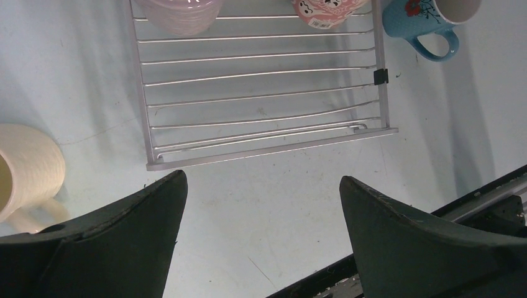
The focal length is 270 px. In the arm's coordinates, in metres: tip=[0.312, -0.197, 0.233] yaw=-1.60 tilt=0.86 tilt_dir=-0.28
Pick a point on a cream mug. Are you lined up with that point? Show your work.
Cream mug: pixel (32, 159)
Going straight down, the gripper lands at: (219, 154)
Error right in the image ≈ -0.188 m
Error up in the image ≈ 0.005 m
Image right, in the arm's axes = (cos(yaw), sin(yaw)) = (cos(-1.60), sin(-1.60)) = (-0.029, -1.000)
Image up, in the arm's axes = (-sin(yaw), cos(yaw)) = (1.000, -0.029)
Move = error right × image right + error up × image up = -0.188 × (-0.029, -1.000) + 0.005 × (1.000, -0.029) = (0.010, 0.188) m
Target = tip + move = (0.312, -0.197) + (0.010, 0.188) = (0.322, -0.009) m
Distance to move = √(0.010² + 0.188²) = 0.188 m
Lined up (within 0.02 m)? 0.188 ≥ 0.02, so no
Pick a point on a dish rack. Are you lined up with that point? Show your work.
Dish rack: pixel (253, 90)
Going straight down, the gripper lands at: (219, 154)
Error right in the image ≈ 0.047 m
Error up in the image ≈ 0.088 m
Image right, in the arm's axes = (cos(yaw), sin(yaw)) = (cos(-1.60), sin(-1.60)) = (-0.029, -1.000)
Image up, in the arm's axes = (-sin(yaw), cos(yaw)) = (1.000, -0.029)
Move = error right × image right + error up × image up = 0.047 × (-0.029, -1.000) + 0.088 × (1.000, -0.029) = (0.087, -0.050) m
Target = tip + move = (0.312, -0.197) + (0.087, -0.050) = (0.399, -0.247) m
Distance to move = √(0.087² + (-0.050)²) = 0.100 m
Lined up (within 0.02 m)? 0.100 ≥ 0.02, so no
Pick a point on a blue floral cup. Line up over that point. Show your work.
Blue floral cup: pixel (414, 18)
Going straight down, the gripper lands at: (219, 154)
Error right in the image ≈ 0.251 m
Error up in the image ≈ 0.179 m
Image right, in the arm's axes = (cos(yaw), sin(yaw)) = (cos(-1.60), sin(-1.60)) = (-0.029, -1.000)
Image up, in the arm's axes = (-sin(yaw), cos(yaw)) = (1.000, -0.029)
Move = error right × image right + error up × image up = 0.251 × (-0.029, -1.000) + 0.179 × (1.000, -0.029) = (0.172, -0.256) m
Target = tip + move = (0.312, -0.197) + (0.172, -0.256) = (0.484, -0.453) m
Distance to move = √(0.172² + (-0.256)²) = 0.308 m
Already lined up (within 0.02 m)? 0.308 ≥ 0.02, so no
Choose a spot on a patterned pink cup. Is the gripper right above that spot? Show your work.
Patterned pink cup: pixel (324, 13)
Going straight down, the gripper lands at: (219, 154)
Error right in the image ≈ 0.114 m
Error up in the image ≈ 0.164 m
Image right, in the arm's axes = (cos(yaw), sin(yaw)) = (cos(-1.60), sin(-1.60)) = (-0.029, -1.000)
Image up, in the arm's axes = (-sin(yaw), cos(yaw)) = (1.000, -0.029)
Move = error right × image right + error up × image up = 0.114 × (-0.029, -1.000) + 0.164 × (1.000, -0.029) = (0.161, -0.119) m
Target = tip + move = (0.312, -0.197) + (0.161, -0.119) = (0.473, -0.316) m
Distance to move = √(0.161² + (-0.119)²) = 0.200 m
Lined up (within 0.02 m)? 0.200 ≥ 0.02, so no
